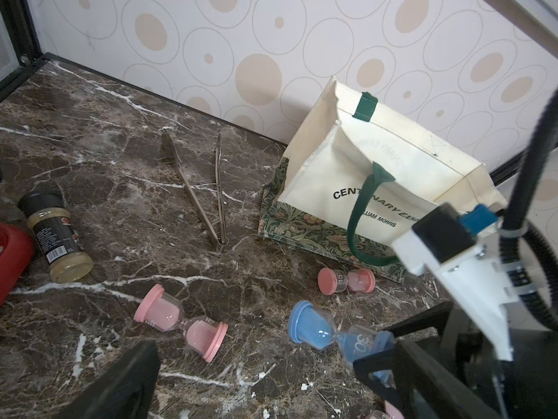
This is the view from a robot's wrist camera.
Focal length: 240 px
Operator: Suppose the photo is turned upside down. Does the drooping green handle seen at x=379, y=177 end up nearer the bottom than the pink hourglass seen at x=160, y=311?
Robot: yes
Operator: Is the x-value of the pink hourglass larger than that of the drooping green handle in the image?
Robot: no
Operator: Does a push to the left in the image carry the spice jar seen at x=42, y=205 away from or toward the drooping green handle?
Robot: away from
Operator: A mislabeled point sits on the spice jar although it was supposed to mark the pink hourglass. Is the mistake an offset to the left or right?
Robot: left
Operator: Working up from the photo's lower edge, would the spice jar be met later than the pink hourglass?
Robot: yes
